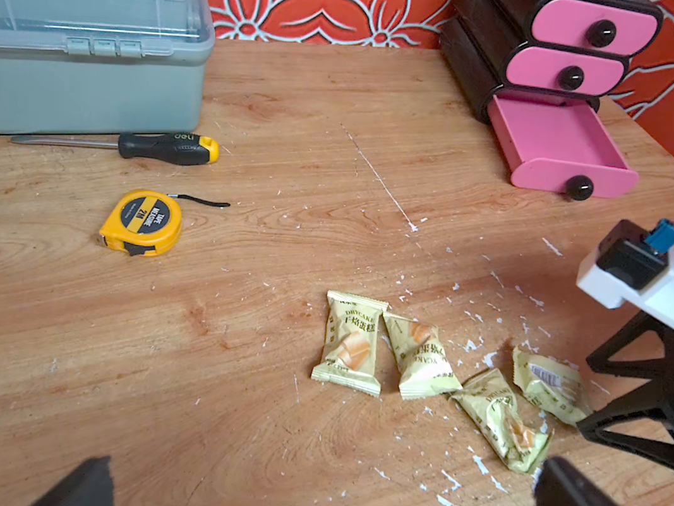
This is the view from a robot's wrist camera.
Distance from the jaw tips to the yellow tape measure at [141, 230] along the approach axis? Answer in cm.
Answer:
about 26 centimeters
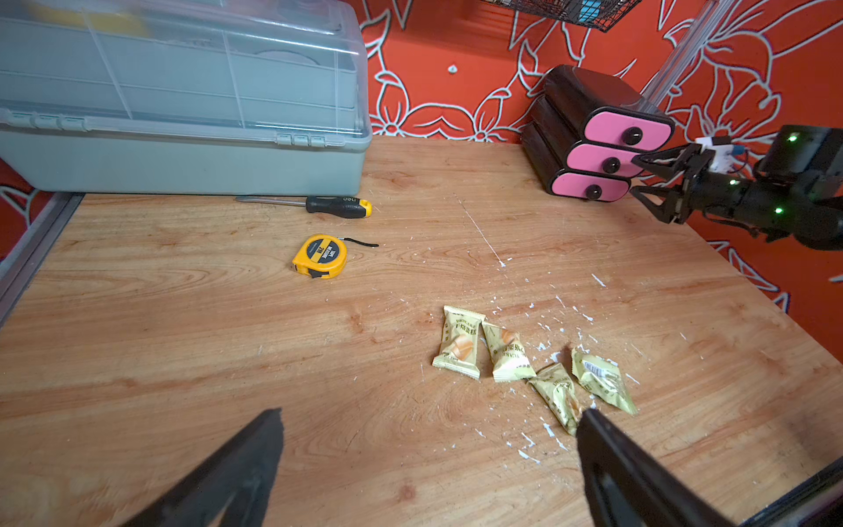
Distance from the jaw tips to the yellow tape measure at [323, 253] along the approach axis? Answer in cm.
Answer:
about 28 centimeters
